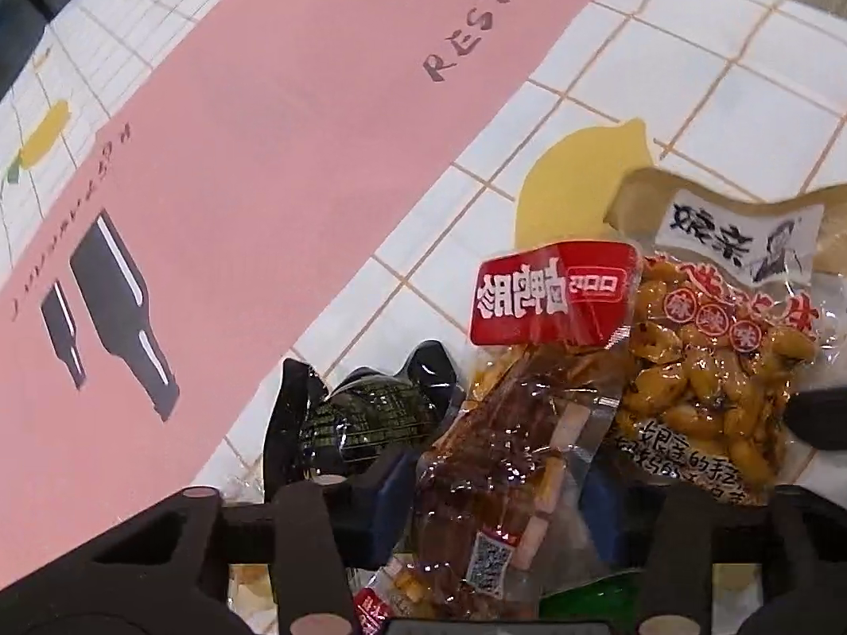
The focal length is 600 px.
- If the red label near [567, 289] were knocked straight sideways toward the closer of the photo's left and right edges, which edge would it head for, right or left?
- Right.
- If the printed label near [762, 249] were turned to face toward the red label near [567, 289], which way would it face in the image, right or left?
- Left.
